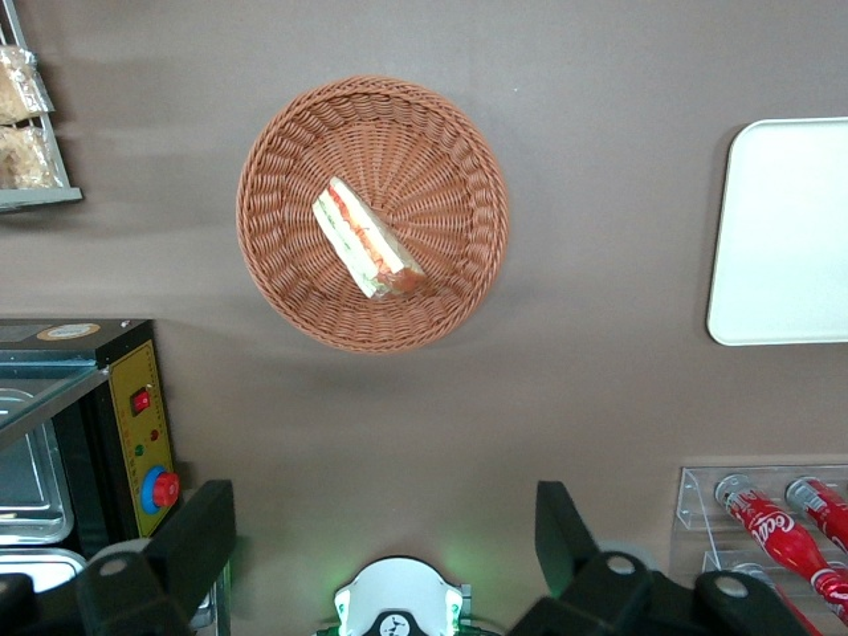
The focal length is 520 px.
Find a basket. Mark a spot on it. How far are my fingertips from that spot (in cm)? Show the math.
Where the fingertips would meet: pixel (389, 489), depth ~ 16.3 cm
Basket: pixel (437, 147), depth ~ 56.6 cm
Ahead = object depth - fingertip depth = 56.6 - 16.3 = 40.3 cm
Right of the fingertips ~ 2.3 cm
Down from the fingertips ~ -24.8 cm
Straight-line distance = sqrt(ahead**2 + right**2 + down**2) = sqrt(40.3**2 + 2.3**2 + (-24.8)**2) = 47.4 cm
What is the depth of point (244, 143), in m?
0.58
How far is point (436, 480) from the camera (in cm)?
70.9
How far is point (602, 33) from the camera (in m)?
0.55
